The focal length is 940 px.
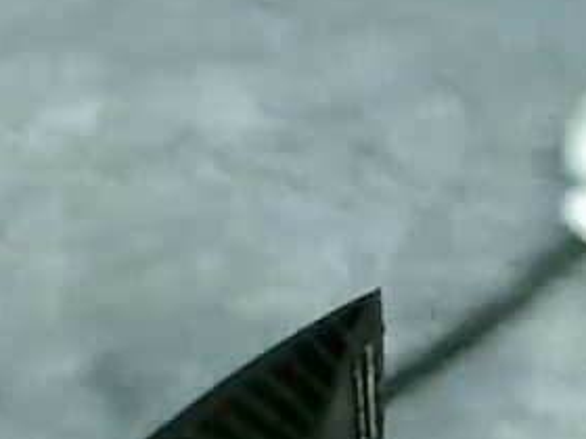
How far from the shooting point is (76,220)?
0.173 meters

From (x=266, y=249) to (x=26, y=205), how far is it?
0.042 m

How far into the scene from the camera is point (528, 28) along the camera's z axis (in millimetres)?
142

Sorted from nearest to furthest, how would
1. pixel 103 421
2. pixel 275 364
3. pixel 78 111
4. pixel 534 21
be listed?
1. pixel 275 364
2. pixel 534 21
3. pixel 78 111
4. pixel 103 421

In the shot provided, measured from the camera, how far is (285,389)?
0.112 meters

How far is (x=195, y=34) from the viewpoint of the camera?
154 millimetres

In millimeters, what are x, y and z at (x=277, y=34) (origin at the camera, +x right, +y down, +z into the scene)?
(-2, -29, 151)

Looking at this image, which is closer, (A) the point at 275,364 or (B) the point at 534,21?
(A) the point at 275,364

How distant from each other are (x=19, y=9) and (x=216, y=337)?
0.066 m

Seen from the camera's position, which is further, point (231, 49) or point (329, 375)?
point (231, 49)

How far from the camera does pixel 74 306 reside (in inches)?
7.12

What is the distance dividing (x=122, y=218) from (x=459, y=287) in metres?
0.060

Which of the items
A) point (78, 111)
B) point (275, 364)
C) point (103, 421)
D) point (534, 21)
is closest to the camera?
point (275, 364)

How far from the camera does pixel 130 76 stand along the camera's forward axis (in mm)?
159

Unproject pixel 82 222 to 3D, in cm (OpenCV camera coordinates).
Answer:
(-3.6, 0.0, 17.3)

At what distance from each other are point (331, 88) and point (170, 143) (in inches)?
1.16

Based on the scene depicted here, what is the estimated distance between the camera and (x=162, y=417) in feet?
0.618

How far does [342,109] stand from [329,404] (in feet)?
0.194

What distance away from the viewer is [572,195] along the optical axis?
0.499 ft

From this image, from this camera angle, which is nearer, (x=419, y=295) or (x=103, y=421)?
(x=419, y=295)

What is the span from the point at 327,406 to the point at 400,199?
0.187ft

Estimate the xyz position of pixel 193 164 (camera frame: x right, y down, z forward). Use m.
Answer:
(-0.017, -0.009, 0.164)

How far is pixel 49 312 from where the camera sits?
0.599 ft
